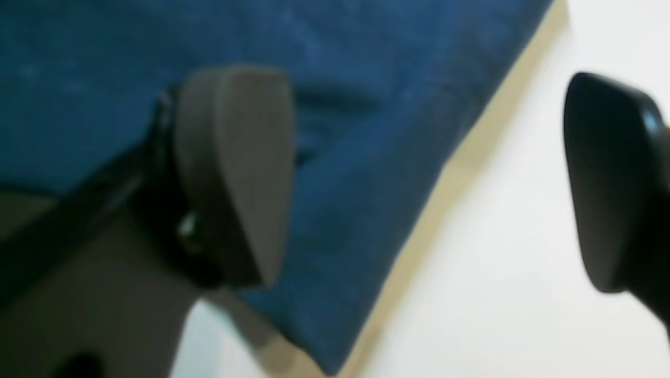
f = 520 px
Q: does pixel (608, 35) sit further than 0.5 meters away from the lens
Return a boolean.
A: False
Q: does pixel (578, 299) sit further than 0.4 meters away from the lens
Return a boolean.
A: False
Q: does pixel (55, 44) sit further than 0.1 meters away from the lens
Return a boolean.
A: True
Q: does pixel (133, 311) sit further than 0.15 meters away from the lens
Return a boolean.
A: False
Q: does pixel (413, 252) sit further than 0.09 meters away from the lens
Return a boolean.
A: True
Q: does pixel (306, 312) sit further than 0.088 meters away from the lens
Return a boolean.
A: True
